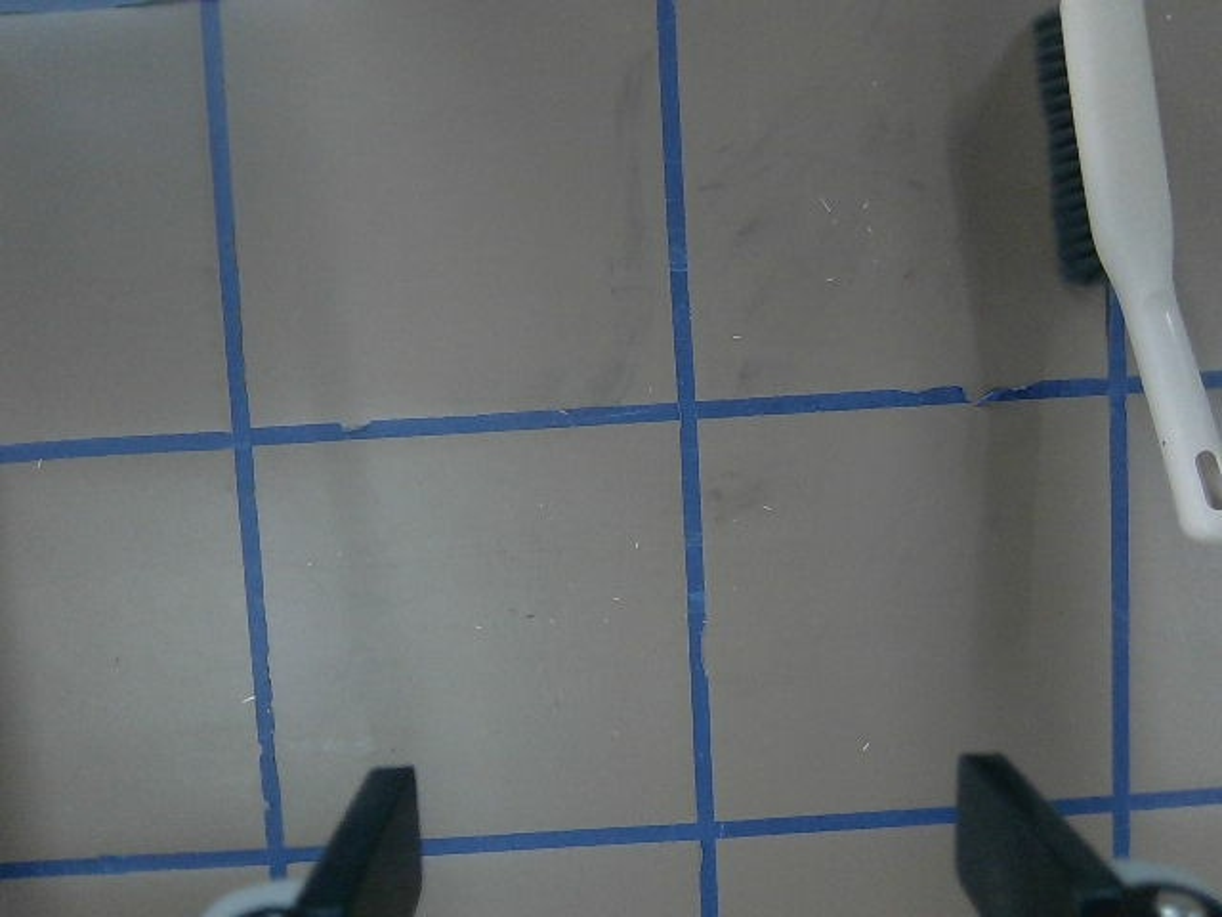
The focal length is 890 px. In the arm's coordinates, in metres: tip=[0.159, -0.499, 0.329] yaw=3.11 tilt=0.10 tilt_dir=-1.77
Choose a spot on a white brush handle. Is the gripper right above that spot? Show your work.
White brush handle: pixel (1117, 128)
Where the gripper would land: (632, 561)
Error right in the image ≈ 0.235 m
Error up in the image ≈ 0.211 m
Image right, in the arm's axes = (cos(yaw), sin(yaw)) = (cos(3.11), sin(3.11)) = (-1.000, 0.032)
Image up, in the arm's axes = (-sin(yaw), cos(yaw)) = (-0.032, -1.000)
Move = error right * image right + error up * image up = 0.235 * (-1.000, 0.032) + 0.211 * (-0.032, -1.000) = (-0.242, -0.203) m
New position = tip + move = (0.159, -0.499) + (-0.242, -0.203) = (-0.083, -0.702) m
Distance to move = sqrt((-0.242)^2 + (-0.203)^2) = 0.316 m
Lined up (within 0.02 m)? 0.316 >= 0.02, so no
